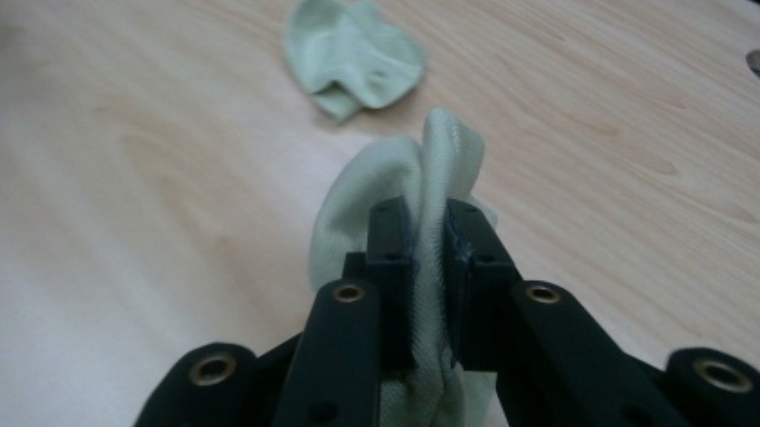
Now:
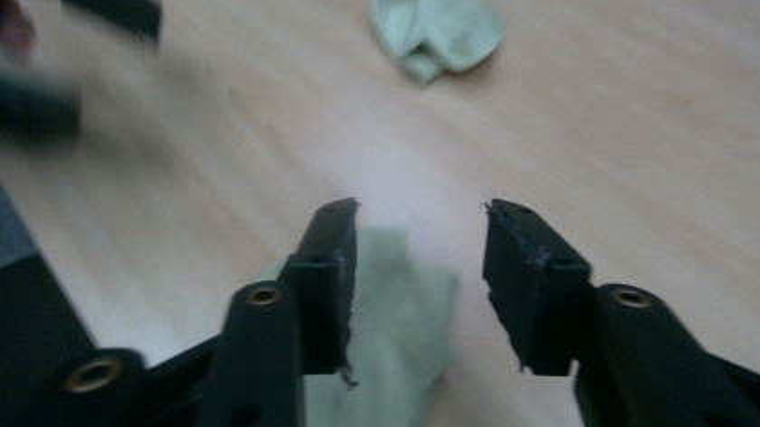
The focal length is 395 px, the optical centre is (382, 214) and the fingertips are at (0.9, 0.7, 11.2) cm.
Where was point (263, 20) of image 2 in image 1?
[162, 50]
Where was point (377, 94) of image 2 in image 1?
[289, 136]
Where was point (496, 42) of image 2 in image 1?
[416, 77]
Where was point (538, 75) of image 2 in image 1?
[463, 108]
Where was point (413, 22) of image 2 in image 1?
[328, 56]
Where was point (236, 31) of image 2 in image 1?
[129, 64]
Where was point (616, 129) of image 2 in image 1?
[541, 166]
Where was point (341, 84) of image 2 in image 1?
[248, 126]
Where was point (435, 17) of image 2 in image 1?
[351, 51]
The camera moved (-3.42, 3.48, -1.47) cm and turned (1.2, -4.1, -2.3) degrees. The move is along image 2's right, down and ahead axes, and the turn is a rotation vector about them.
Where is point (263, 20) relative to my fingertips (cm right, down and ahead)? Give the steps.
In image 1: (162, 50)
Lens distortion: small
Without the rotation = (162, 50) rotated by (-1.2, 4.1, 2.3) degrees = (206, 57)
Shift in x = 206 - 263 = -57 px
Pixels from centre = 206 - 382 = -176 px
Depth = (focal length * move right - pixels from centre * move ahead) / shift = (395 * (-3.42) - (-176) * (-1.47)) / (-57) = (-1350.9 - 258.72) / (-57) = -1609.62 / (-57) = 28.2 cm
Right of the camera: about -8.6 cm
Down from the camera: about -14.0 cm
From the fingertips = (right, down, depth) - fingertips = (-8.6, -14.0, 28.2) - (0.9, 0.7, 11.2) = (-9.5, -14.7, 17.0) cm
If I closed now, would that point be between the fingertips? no
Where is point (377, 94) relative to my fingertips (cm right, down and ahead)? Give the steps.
In image 1: (289, 136)
Lens distortion: small
Without the rotation = (289, 136) rotated by (-1.2, 4.1, 2.3) degrees = (322, 143)
Shift in x = 322 - 377 = -55 px
Pixels from centre = 322 - 382 = -60 px
Depth = (focal length * move right - pixels from centre * move ahead) / shift = (395 * (-3.42) - (-60) * (-1.47)) / (-55) = (-1350.9 - 88.2) / (-55) = -1439.1 / (-55) = 26.2 cm
Right of the camera = (x - centre x) * depth / focal length = (377 - 382) * 26.2 / 395 = -0.3 cm
Down from the camera = (y - centre y) * depth / focal length = (94 - 214) * 26.2 / 395 = -8.0 cm
From the fingertips = (right, down, depth) - fingertips = (-0.3, -8.0, 26.2) - (0.9, 0.7, 11.2) = (-1.2, -8.7, 15.0) cm
If I closed now, would that point be between the fingertips? no
